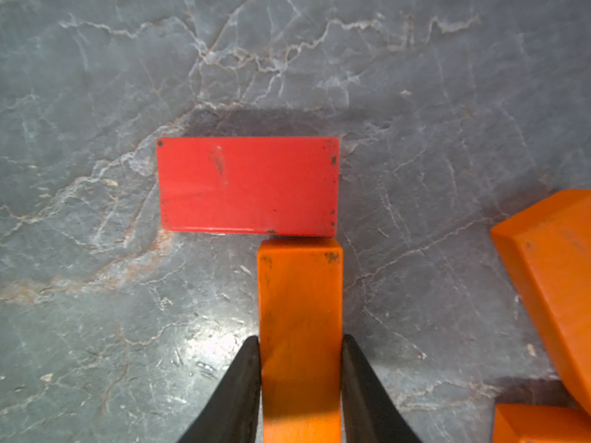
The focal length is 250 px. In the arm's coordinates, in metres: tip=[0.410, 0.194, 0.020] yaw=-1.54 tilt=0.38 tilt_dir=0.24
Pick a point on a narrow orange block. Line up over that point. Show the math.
Narrow orange block: at (299, 291)
Where the gripper would land: (303, 355)
Error right in the image ≈ 0.000 m
Error up in the image ≈ 0.028 m
Image right, in the arm's axes = (cos(yaw), sin(yaw)) = (cos(-1.54), sin(-1.54)) = (0.031, -1.000)
Image up, in the arm's axes = (-sin(yaw), cos(yaw)) = (1.000, 0.031)
Move = error right * image right + error up * image up = 0.000 * (0.031, -1.000) + 0.028 * (1.000, 0.031) = (0.028, 0.001) m
Goal = tip + move = (0.410, 0.194) + (0.028, 0.001) = (0.438, 0.195) m
Distance to move = sqrt(0.028^2 + 0.001^2) = 0.028 m
Already lined up (within 0.02 m)? 0.028 >= 0.02, so no
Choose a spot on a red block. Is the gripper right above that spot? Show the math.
Red block: at (248, 186)
Where the gripper would land: (303, 355)
Error right in the image ≈ -0.018 m
Error up in the image ≈ 0.061 m
Image right, in the arm's axes = (cos(yaw), sin(yaw)) = (cos(-1.54), sin(-1.54)) = (0.031, -1.000)
Image up, in the arm's axes = (-sin(yaw), cos(yaw)) = (1.000, 0.031)
Move = error right * image right + error up * image up = -0.018 * (0.031, -1.000) + 0.061 * (1.000, 0.031) = (0.060, 0.020) m
Goal = tip + move = (0.410, 0.194) + (0.060, 0.020) = (0.470, 0.214) m
Distance to move = sqrt(0.060^2 + 0.020^2) = 0.063 m
Lined up (within 0.02 m)? 0.063 >= 0.02, so no
